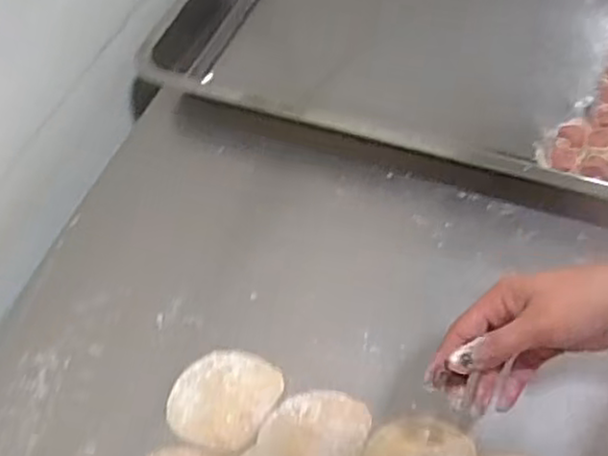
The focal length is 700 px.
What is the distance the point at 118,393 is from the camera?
23.82 inches

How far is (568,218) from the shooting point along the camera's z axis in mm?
595

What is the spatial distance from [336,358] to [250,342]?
7.4 cm

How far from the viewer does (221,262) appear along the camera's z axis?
64.2 centimetres

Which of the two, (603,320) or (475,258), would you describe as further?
(475,258)

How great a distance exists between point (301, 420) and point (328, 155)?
0.816 ft

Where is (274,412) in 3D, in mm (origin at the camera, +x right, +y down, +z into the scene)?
(-21, 143, 568)

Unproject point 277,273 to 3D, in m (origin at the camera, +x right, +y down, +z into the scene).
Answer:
(-0.021, 0.039, 0.623)

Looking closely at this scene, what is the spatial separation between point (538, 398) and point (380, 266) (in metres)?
0.172

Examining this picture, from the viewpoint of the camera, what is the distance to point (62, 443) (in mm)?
590

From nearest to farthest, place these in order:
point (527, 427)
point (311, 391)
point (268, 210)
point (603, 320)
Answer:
point (603, 320), point (527, 427), point (311, 391), point (268, 210)

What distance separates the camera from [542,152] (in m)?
0.598

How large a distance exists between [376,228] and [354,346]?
0.356 feet

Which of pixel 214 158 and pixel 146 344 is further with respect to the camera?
pixel 214 158

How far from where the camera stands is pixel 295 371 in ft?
1.902

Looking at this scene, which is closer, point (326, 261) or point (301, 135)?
point (326, 261)

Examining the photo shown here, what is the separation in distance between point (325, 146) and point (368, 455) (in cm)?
28.9

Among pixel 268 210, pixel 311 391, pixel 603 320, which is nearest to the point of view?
pixel 603 320

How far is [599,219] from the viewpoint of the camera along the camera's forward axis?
23.02 inches

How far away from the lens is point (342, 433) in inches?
21.51

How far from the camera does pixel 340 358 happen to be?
0.580 meters

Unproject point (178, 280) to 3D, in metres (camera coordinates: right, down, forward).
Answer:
(-0.106, 0.045, 0.641)

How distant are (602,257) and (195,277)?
0.353m
